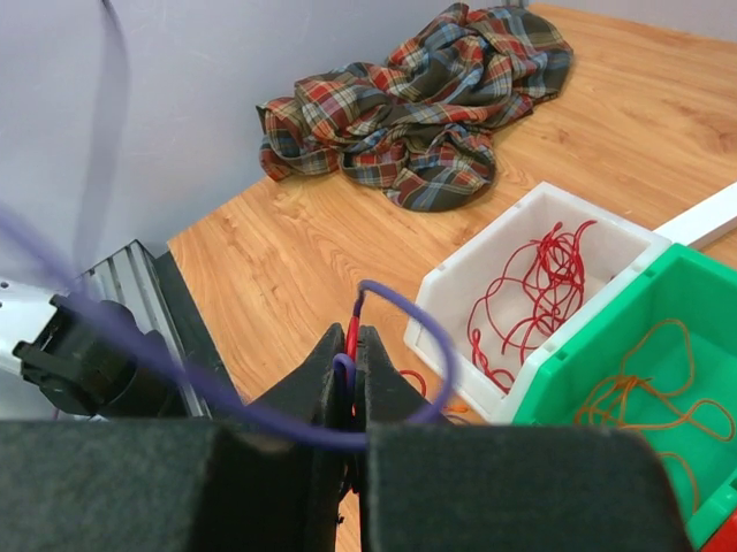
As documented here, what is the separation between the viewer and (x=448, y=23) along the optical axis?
631mm

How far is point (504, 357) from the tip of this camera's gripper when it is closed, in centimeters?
30.0

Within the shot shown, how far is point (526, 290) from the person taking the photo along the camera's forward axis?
0.45m

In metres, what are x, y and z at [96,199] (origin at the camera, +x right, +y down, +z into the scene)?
(-0.371, -0.105, 0.675)

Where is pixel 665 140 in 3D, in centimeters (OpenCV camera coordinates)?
(31.9, -14.5, 52.3)

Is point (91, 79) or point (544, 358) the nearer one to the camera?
point (544, 358)

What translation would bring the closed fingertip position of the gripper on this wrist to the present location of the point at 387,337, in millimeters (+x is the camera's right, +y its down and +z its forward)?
(23, 41, 328)

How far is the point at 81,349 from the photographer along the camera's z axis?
1.313ft

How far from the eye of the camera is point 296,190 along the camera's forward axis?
0.68 meters

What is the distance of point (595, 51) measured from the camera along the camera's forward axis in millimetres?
666

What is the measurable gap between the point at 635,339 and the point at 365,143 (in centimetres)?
38.2

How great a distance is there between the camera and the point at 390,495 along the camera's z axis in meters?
0.03

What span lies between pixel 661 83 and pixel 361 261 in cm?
42.0

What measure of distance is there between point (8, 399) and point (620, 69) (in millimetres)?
867

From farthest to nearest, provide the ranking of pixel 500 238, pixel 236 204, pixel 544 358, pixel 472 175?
pixel 236 204, pixel 472 175, pixel 500 238, pixel 544 358

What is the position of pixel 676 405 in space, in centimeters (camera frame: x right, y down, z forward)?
(22.2, 9.3, 35.2)

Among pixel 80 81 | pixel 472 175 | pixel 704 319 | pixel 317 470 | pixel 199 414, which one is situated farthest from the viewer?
pixel 80 81

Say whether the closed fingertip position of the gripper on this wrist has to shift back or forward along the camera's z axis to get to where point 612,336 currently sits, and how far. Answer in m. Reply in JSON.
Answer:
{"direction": "forward", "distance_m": 0.192}

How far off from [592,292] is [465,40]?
1.256 feet

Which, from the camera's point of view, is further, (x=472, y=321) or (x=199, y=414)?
(x=199, y=414)

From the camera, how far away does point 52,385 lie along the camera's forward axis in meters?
0.39

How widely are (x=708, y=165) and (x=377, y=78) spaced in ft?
1.30

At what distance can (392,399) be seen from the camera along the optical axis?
8.9 cm

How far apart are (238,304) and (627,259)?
40.4cm

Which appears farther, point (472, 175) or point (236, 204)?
point (236, 204)

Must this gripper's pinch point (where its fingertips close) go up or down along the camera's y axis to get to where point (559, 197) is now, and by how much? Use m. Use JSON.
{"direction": "up", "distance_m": 0.085}

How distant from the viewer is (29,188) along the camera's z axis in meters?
0.63
